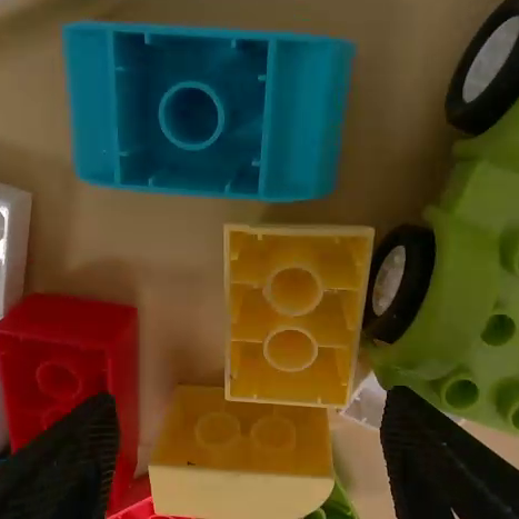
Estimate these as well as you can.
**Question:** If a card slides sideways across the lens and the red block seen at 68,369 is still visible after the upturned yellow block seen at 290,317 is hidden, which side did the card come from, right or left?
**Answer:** Right.

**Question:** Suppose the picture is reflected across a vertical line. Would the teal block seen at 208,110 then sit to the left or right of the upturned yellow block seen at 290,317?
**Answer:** Right.

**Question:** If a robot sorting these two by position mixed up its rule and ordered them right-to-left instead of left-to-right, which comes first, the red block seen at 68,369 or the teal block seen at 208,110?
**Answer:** The teal block.

